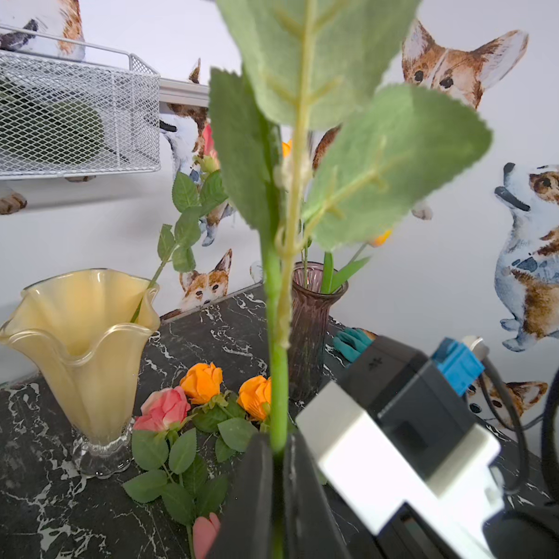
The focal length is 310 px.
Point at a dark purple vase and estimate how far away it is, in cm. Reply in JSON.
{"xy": [312, 303], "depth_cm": 46.3}
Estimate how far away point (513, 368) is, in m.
0.61
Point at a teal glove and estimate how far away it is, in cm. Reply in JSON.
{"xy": [352, 340], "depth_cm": 67.9}
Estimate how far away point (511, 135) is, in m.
0.53
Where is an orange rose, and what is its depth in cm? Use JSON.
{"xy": [201, 383], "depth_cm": 48.4}
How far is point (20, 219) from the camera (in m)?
0.43
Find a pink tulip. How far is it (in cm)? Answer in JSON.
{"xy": [166, 406], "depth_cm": 44.2}
